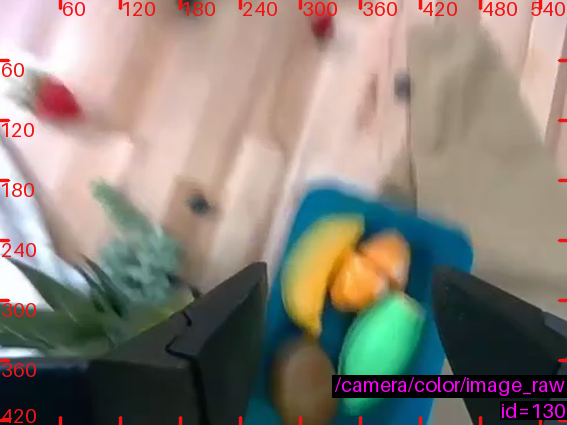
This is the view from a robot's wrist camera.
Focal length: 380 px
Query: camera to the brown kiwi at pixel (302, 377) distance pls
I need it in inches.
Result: 10.3 inches
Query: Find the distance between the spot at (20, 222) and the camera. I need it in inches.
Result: 11.7 inches
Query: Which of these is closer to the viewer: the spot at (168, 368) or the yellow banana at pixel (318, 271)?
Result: the spot at (168, 368)
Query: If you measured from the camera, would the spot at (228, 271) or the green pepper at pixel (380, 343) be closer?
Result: the green pepper at pixel (380, 343)
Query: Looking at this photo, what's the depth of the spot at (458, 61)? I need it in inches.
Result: 13.4 inches
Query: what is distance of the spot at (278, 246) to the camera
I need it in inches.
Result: 12.8 inches
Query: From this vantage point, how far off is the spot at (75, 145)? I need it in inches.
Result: 13.1 inches
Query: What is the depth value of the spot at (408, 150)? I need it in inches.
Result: 13.3 inches
